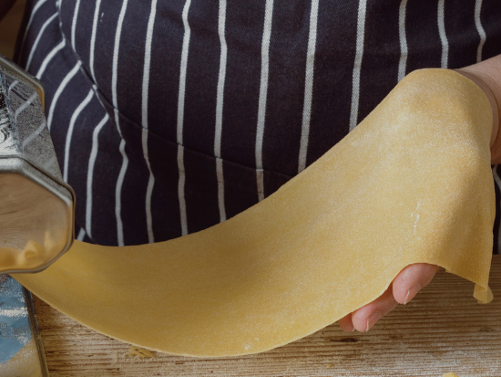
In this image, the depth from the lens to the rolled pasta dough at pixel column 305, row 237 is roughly 0.80 m.
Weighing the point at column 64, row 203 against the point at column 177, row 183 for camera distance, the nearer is the point at column 64, row 203.
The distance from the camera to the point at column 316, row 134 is 0.85 m.
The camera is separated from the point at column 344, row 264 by 0.77 m.
